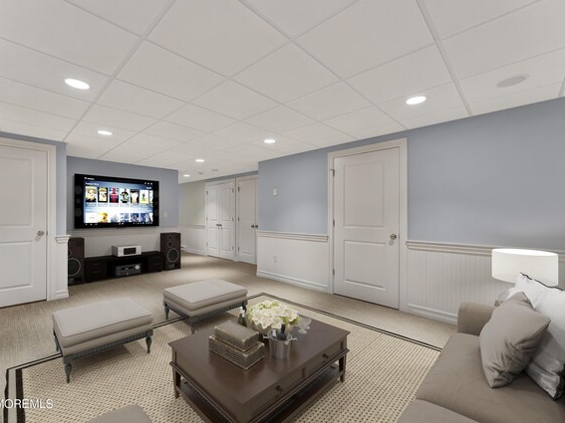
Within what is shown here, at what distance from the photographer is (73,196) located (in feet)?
16.8

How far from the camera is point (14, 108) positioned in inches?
109

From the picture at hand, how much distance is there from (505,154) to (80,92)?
4.34 m

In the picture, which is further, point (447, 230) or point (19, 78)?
point (447, 230)

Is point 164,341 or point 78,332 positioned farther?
point 164,341

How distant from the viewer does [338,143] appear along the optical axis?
440cm

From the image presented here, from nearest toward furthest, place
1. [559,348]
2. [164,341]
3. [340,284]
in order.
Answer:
[559,348], [164,341], [340,284]

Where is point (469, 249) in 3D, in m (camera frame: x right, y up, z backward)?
(2.18, -0.44, -3.24)

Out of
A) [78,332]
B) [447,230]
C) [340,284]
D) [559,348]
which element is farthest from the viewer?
[340,284]

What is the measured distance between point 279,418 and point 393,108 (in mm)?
2957

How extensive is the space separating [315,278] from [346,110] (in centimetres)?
291

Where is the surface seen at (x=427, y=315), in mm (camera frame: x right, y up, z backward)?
(1868, -1338, -3565)

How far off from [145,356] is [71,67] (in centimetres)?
251

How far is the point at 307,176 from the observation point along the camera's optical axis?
4908mm

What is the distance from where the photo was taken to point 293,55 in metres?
1.93

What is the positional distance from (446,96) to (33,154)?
5.39 meters

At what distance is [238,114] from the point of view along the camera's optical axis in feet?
9.91

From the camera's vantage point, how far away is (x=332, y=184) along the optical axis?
451cm

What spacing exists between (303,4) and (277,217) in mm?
4189

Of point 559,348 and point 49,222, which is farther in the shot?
point 49,222

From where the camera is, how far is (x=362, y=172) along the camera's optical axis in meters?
4.17

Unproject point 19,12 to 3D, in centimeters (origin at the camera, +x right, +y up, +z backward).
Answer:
(-145, 110, -145)

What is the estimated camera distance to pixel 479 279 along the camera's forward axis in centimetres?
318
